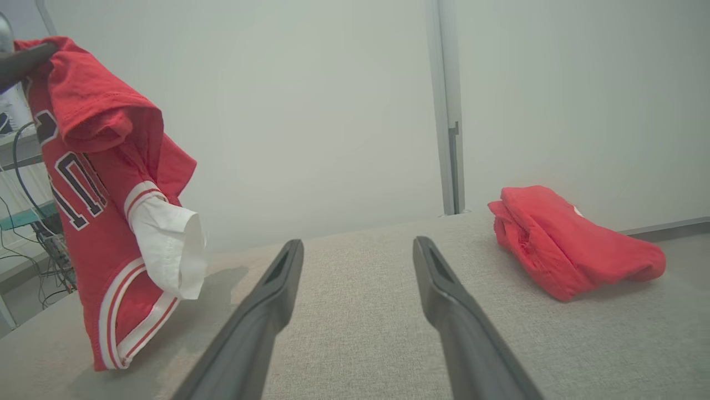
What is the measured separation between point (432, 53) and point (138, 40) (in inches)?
29.59

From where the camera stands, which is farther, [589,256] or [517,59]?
[517,59]

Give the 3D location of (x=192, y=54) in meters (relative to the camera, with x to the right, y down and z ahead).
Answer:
(-0.417, -0.433, 0.690)

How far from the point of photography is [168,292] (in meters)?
0.303

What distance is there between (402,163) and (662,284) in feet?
1.928

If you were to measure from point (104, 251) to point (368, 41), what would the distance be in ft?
2.232

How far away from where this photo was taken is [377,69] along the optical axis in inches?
27.20

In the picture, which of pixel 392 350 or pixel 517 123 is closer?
pixel 392 350

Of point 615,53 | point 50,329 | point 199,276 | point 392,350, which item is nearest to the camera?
point 392,350

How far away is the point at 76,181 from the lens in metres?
0.251

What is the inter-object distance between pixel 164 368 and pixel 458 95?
0.796 m

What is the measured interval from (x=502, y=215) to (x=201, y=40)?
803 millimetres

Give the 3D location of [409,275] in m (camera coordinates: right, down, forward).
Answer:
(0.072, 0.069, 0.359)

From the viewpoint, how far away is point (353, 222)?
0.857 m

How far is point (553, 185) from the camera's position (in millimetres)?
780

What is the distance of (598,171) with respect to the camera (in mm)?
757

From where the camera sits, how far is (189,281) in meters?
0.301

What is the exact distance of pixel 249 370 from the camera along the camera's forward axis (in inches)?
2.39

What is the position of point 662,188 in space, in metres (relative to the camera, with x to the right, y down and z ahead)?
(0.907, -0.103, 0.764)

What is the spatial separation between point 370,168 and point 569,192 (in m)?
0.586

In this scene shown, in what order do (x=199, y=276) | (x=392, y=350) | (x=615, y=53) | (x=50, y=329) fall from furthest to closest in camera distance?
(x=615, y=53) > (x=50, y=329) > (x=199, y=276) > (x=392, y=350)

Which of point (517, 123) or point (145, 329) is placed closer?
point (145, 329)

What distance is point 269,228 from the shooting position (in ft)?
2.891
